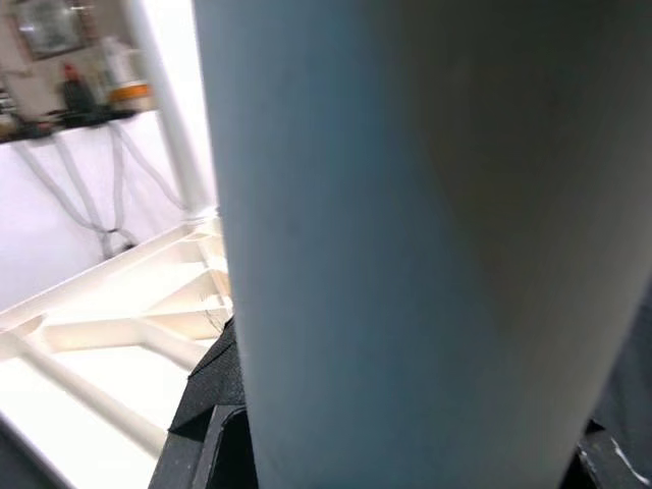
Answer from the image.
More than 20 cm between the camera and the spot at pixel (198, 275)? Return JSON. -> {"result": true}
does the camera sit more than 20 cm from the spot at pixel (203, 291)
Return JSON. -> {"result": true}
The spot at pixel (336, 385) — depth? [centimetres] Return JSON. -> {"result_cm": 5.2}
